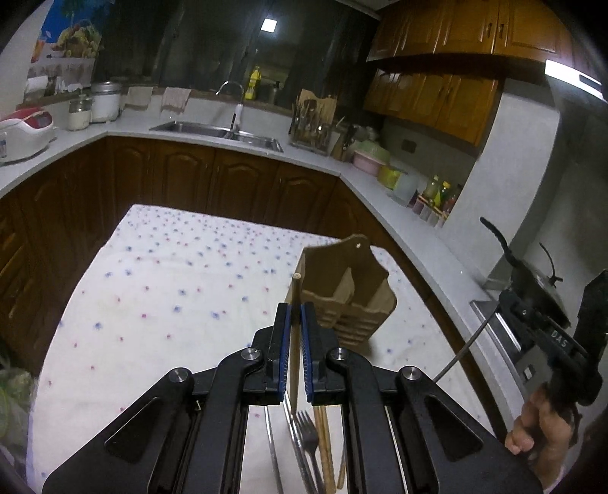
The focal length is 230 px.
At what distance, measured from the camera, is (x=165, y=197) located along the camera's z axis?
119.4 centimetres

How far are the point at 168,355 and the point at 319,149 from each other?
1.58 m

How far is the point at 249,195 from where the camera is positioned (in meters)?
1.29

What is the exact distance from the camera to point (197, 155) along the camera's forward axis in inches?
43.29

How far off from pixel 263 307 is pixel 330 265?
0.14 meters

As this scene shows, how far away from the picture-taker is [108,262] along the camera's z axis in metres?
0.34

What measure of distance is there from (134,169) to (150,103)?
2.198ft

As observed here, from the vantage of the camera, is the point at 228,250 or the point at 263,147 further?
the point at 263,147

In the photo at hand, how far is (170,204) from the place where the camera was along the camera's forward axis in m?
1.23

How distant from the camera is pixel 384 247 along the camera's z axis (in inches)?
32.82

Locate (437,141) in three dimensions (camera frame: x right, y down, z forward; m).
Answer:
(0.937, -0.703, 1.190)

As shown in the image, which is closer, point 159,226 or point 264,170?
point 159,226

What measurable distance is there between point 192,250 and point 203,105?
1.44 meters

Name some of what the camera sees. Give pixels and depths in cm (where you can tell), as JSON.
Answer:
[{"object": "wooden chopstick", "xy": [293, 334]}, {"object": "wooden holder", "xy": [352, 293], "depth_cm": 28.9}]

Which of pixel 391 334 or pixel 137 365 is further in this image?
pixel 391 334

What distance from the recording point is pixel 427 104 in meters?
0.93

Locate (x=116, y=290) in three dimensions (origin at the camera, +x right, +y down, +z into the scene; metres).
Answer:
(-0.292, 0.067, 0.305)

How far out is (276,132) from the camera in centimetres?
156.1
